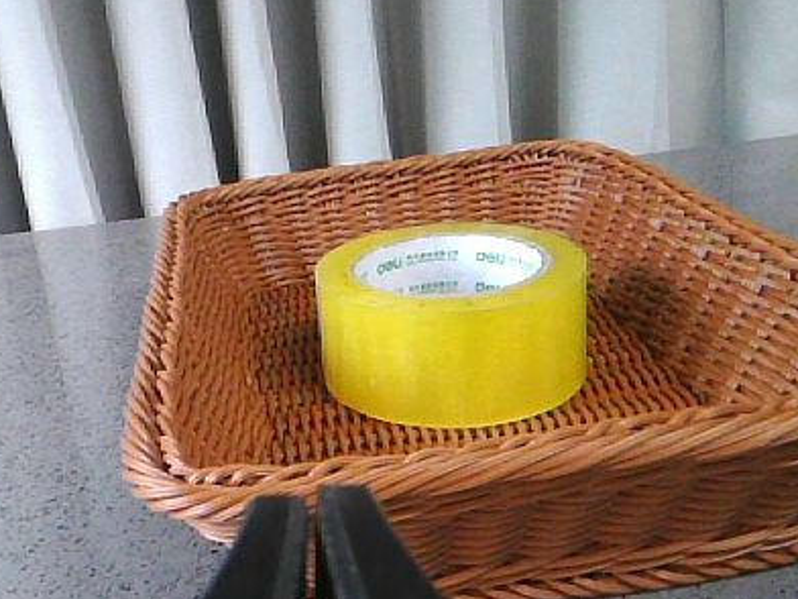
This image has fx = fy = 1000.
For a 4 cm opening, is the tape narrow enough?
nope

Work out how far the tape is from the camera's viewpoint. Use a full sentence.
The tape is at a depth of 35.7 cm.

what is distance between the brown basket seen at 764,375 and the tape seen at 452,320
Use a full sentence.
A straight line from the brown basket seen at 764,375 to the tape seen at 452,320 would be 11.0 cm long.

